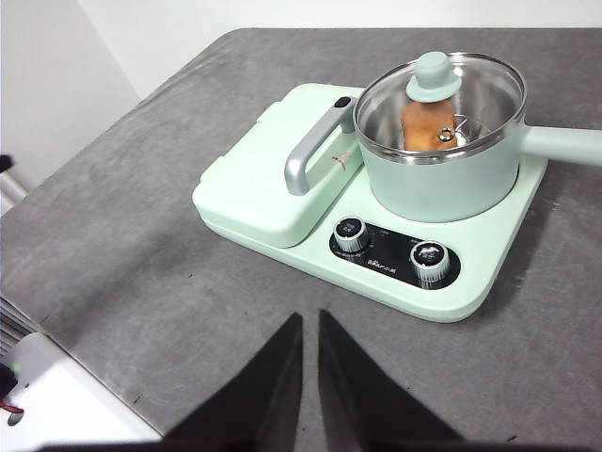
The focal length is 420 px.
estimated depth of the spot at pixel (323, 146) - 18.7 inches
estimated depth of the spot at pixel (175, 55) - 51.5 inches
estimated depth of the spot at pixel (136, 345) - 19.7 inches
